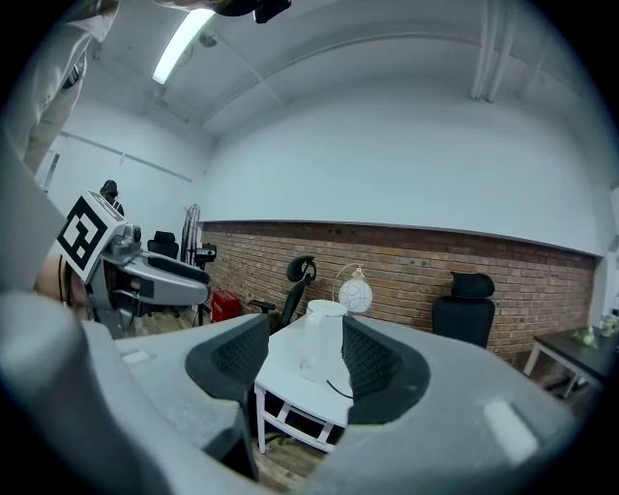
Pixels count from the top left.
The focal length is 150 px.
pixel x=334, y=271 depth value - 113 cm.
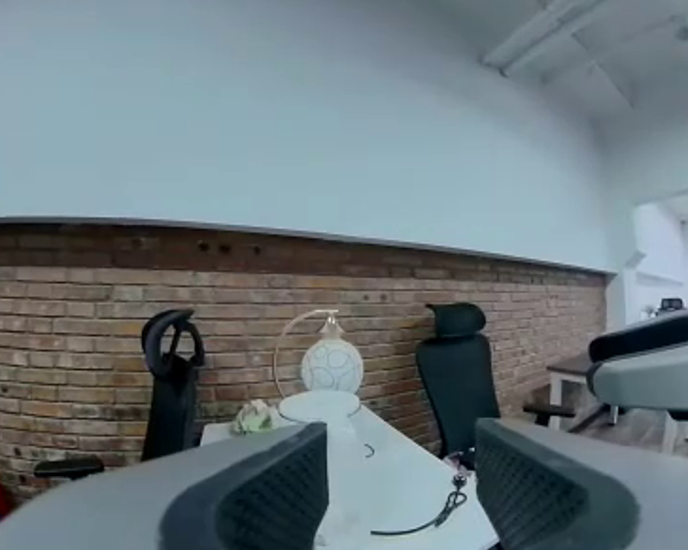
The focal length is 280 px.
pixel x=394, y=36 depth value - 126 cm.
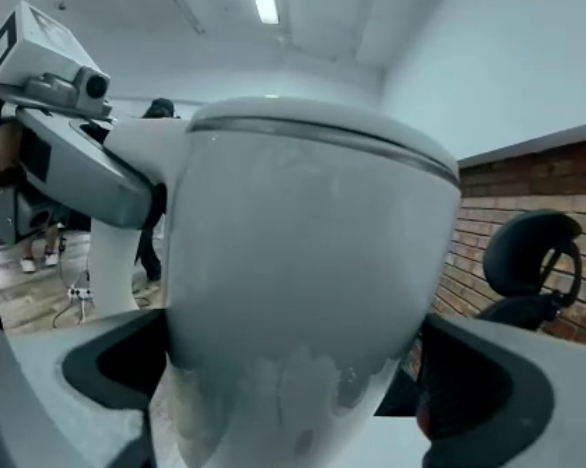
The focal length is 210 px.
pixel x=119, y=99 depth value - 237 cm.
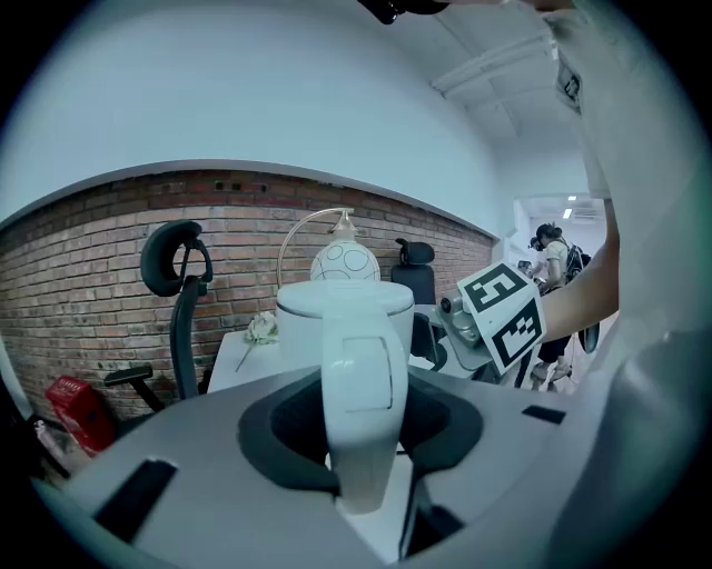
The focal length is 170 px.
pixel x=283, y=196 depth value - 67 cm.
